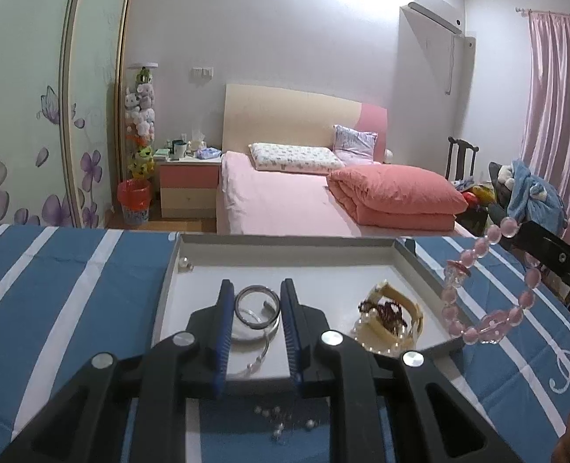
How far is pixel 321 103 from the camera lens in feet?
6.697

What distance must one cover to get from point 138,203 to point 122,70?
108.4 cm

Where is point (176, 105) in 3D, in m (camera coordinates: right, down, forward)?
(-0.835, -0.986, 1.826)

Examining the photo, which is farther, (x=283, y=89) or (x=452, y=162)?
(x=452, y=162)

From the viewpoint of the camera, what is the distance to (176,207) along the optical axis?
6.171ft

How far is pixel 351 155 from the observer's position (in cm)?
210.6

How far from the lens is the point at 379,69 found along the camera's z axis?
2059 millimetres

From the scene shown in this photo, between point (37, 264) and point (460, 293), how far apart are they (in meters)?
0.618

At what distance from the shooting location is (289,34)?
175.9 centimetres

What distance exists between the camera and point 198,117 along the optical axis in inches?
75.49

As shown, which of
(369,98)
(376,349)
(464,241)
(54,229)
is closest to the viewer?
(376,349)

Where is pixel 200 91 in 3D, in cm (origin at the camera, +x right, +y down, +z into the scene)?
(-63.5, -109.5, 182.3)

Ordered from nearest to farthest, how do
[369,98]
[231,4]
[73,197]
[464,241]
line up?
1. [464,241]
2. [73,197]
3. [231,4]
4. [369,98]

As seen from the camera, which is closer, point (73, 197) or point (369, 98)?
point (73, 197)

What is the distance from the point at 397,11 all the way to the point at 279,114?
5.563ft

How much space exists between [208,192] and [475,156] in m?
2.729

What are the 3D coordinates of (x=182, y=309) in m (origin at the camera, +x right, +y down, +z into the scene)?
(-0.104, 0.081, 0.257)

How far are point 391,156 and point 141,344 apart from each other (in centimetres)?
259.7

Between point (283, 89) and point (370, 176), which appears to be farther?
point (283, 89)

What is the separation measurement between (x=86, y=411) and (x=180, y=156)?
6.467 feet

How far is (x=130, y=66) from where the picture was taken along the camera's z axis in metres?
1.498

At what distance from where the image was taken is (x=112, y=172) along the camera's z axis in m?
1.753

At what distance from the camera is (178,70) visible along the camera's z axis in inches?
66.67
